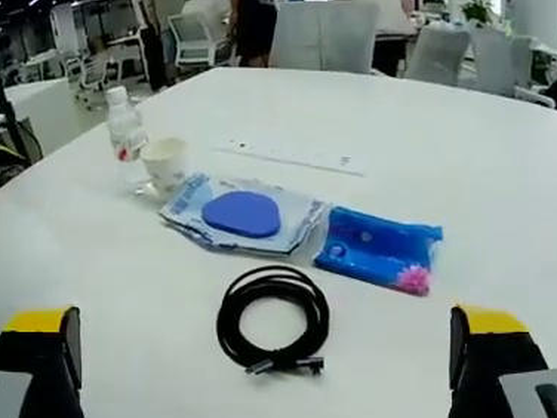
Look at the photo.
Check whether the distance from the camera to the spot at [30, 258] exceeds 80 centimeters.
no
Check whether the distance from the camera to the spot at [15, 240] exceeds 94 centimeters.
no
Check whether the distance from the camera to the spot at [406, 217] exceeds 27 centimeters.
yes
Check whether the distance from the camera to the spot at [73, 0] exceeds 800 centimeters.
no
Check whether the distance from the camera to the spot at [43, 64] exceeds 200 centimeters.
yes
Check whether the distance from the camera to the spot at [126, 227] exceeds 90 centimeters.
no
